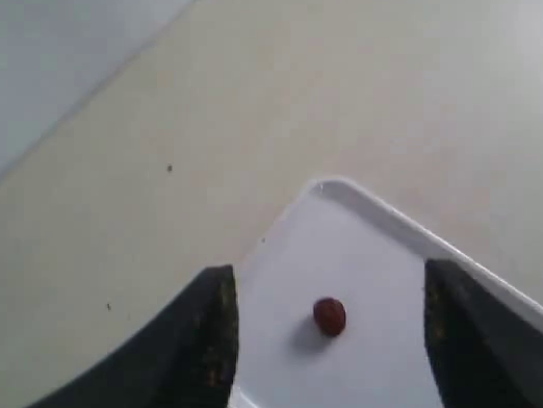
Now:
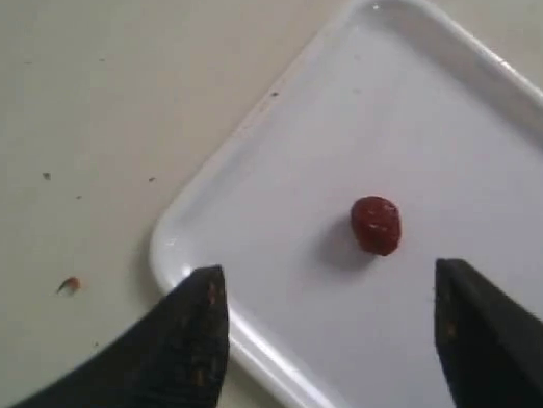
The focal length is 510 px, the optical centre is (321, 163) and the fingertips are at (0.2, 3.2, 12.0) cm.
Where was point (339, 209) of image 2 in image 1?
[305, 310]
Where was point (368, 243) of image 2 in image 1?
[324, 327]
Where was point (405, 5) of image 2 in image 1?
[340, 185]
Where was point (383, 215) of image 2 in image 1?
[333, 308]
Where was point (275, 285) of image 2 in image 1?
[263, 365]
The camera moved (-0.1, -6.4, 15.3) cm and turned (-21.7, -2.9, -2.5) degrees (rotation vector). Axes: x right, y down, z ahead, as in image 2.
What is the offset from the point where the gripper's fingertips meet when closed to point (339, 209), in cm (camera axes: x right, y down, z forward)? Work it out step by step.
Match in image 1: (305, 310)
Lens distortion: small
Corrected for the turn = (305, 310) rotated by (21.7, 2.9, 2.5) degrees = (329, 113)
Shift in y = 113 - 209 = -96 px
Pixels from centre = 113 - 163 = -50 px
Depth = (focal length * move down - pixels from centre * move ahead) / shift = (510 * (-6.4) - (-50) * 15.3) / (-96) = (-3264 - (-765)) / (-96) = -2499 / (-96) = 26.0 cm
Right of the camera = (x - centre x) * depth / focal length = (339 - 321) * 26.0 / 510 = 0.9 cm
Down from the camera = (y - centre y) * depth / focal length = (209 - 163) * 26.0 / 510 = 2.3 cm
From the fingertips = (right, down, depth) - fingertips = (0.9, 2.3, 26.0) - (0.2, 3.2, 12.0) = (0.7, -0.9, 14.0) cm
If I closed now, would that point be between the fingertips? no
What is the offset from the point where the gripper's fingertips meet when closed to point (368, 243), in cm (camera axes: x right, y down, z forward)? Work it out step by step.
Match in image 1: (324, 327)
Lens distortion: small
Corrected for the turn = (324, 327) rotated by (21.7, 2.9, 2.5) degrees = (347, 129)
Shift in y = 129 - 243 = -114 px
Pixels from centre = 129 - 163 = -34 px
Depth = (focal length * move down - pixels from centre * move ahead) / shift = (510 * (-6.4) - (-34) * 15.3) / (-114) = (-3264 - (-520.2)) / (-114) = -2743.8 / (-114) = 24.1 cm
Right of the camera = (x - centre x) * depth / focal length = (368 - 321) * 24.1 / 510 = 2.2 cm
Down from the camera = (y - centre y) * depth / focal length = (243 - 163) * 24.1 / 510 = 3.8 cm
From the fingertips = (right, down, depth) - fingertips = (2.2, 3.8, 24.1) - (0.2, 3.2, 12.0) = (2.0, 0.6, 12.1) cm
If I closed now, would that point be between the fingertips? no
